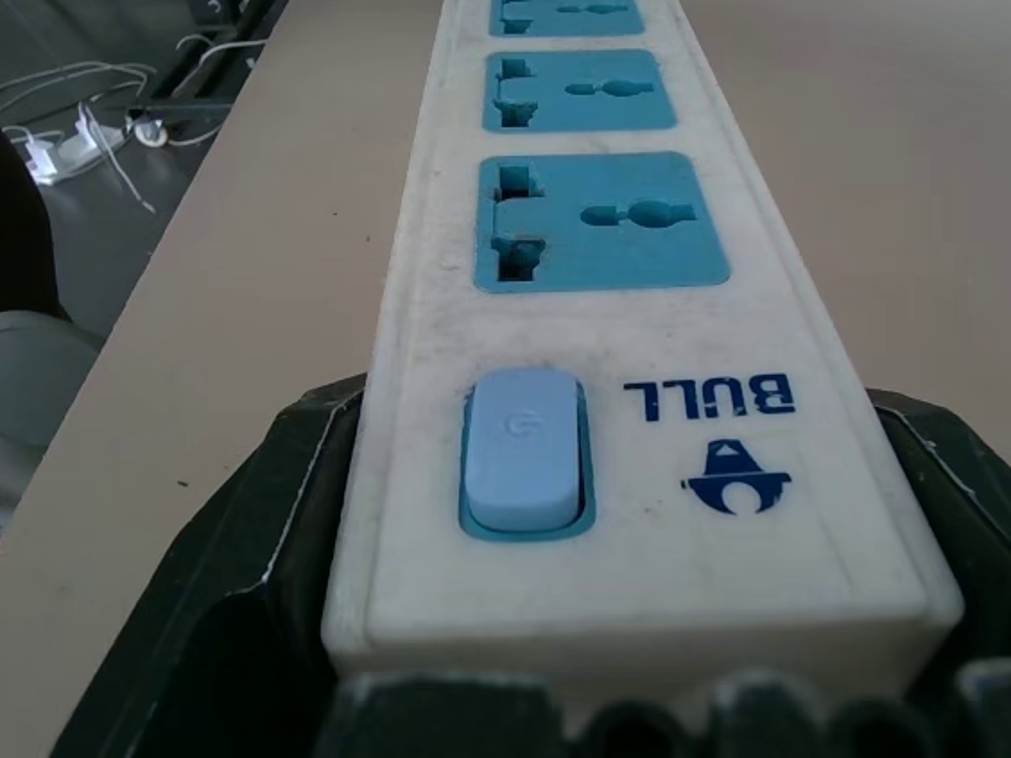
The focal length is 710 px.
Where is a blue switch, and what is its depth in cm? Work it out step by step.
Location: (522, 439)
Edge pixels: (516, 370), (525, 533)
Size in the image = sqrt((525 - 516)**2 + (533 - 370)**2) = 163 px
Physical size ~ 1.6 cm
Depth = focal length * physical size / size in the image = 710 * 1.6 / 163 = 7.0 cm
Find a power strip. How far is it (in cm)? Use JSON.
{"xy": [630, 488], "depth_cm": 6.7}
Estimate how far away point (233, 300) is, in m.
0.142
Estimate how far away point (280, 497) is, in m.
0.066
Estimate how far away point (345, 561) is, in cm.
6.3
